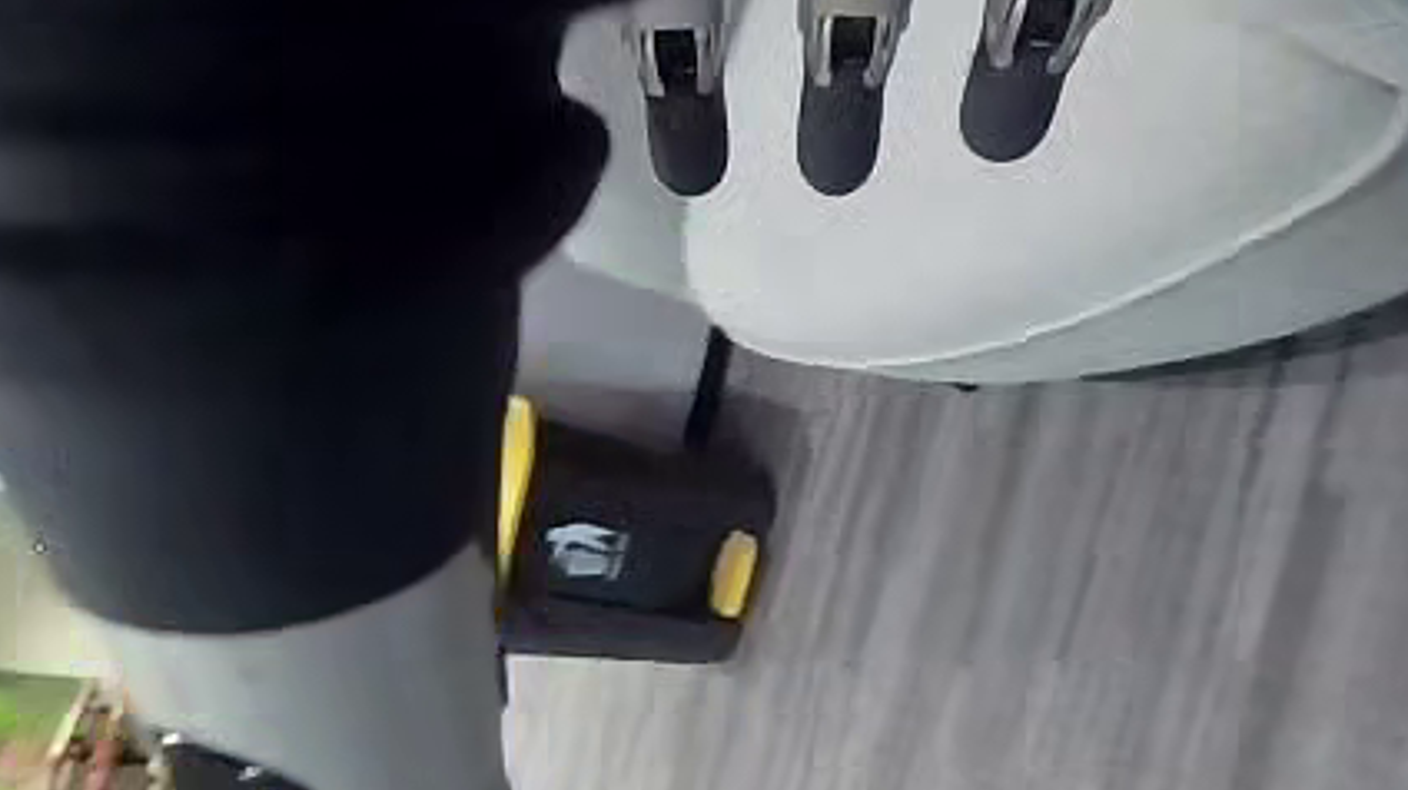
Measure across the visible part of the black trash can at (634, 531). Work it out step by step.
Real size ≈ 30.1 cm
Endpoints: (624, 660), (642, 445)
Size in pixels = √((642 − 624)² + (660 − 445)²) = 216 px
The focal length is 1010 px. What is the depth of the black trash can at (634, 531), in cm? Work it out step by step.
Distance from the camera = focal length × real size ÷ size in pixels = 1010 × 30.1 ÷ 216 = 140.7 cm
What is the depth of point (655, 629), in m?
1.41
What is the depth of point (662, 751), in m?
1.60
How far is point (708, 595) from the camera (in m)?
1.44
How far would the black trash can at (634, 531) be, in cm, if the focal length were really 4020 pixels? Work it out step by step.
Distance from the camera = focal length × real size ÷ size in pixels = 4020 × 30.1 ÷ 216 = 560.2 cm
